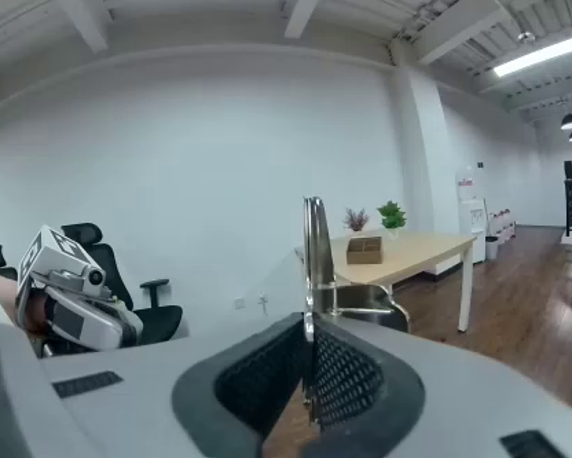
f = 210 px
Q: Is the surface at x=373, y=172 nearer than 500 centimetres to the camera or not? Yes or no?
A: yes
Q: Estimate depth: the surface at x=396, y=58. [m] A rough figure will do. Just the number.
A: 1.73
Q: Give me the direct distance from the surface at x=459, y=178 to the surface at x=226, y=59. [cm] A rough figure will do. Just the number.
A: 292
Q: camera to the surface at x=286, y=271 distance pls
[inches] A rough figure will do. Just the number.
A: 71
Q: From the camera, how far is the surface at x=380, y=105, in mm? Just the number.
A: 1890
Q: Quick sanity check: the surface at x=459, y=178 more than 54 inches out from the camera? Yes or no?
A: yes
